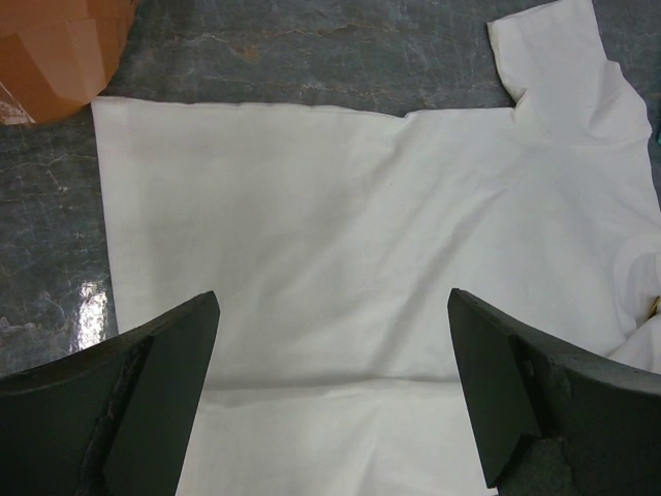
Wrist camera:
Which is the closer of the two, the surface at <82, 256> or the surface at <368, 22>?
surface at <82, 256>
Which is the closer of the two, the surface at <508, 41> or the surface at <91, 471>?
surface at <91, 471>
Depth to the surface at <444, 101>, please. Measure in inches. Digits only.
15.5
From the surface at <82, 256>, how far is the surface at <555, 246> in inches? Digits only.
17.4
